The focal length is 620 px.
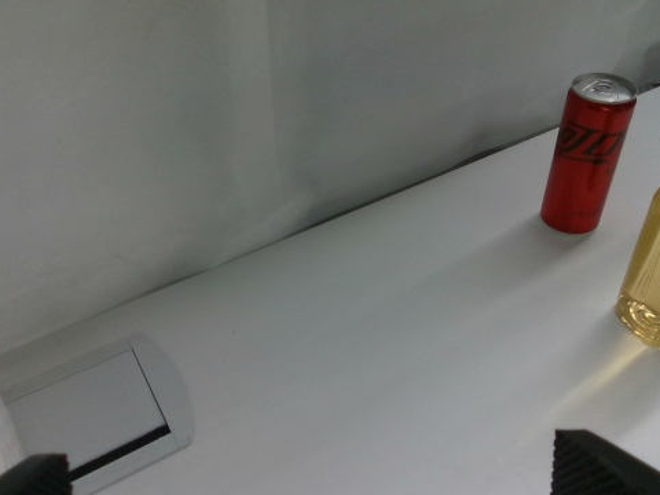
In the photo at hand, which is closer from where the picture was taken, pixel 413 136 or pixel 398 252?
pixel 398 252

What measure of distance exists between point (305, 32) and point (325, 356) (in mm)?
254

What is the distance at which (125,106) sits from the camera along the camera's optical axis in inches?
17.54

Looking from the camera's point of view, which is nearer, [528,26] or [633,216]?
[633,216]

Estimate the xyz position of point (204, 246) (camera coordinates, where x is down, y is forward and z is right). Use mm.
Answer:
(-1, 566, -114)

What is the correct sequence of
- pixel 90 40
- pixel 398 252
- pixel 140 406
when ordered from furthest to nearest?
pixel 398 252 > pixel 140 406 > pixel 90 40

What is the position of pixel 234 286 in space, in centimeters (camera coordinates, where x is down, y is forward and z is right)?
(3.4, 53.9, -8.2)

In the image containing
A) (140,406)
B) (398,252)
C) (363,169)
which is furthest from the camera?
(363,169)

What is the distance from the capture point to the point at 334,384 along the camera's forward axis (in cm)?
46.2

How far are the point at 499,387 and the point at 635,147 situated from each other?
0.366 m

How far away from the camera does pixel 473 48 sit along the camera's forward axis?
614 mm

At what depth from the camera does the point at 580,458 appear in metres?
0.101

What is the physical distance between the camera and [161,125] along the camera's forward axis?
0.471 m

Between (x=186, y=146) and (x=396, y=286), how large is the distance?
0.204 metres

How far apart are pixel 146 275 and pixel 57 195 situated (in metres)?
0.116

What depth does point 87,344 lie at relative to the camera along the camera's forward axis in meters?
0.513

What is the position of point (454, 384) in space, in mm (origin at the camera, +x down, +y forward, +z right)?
(99, 448, 90)

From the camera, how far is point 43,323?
1.690ft

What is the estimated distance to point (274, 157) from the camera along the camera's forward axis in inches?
21.76

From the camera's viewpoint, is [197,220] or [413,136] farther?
[413,136]

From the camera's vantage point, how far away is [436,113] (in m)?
0.640

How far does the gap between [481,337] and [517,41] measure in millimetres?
340

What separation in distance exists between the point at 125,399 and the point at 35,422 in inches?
2.58
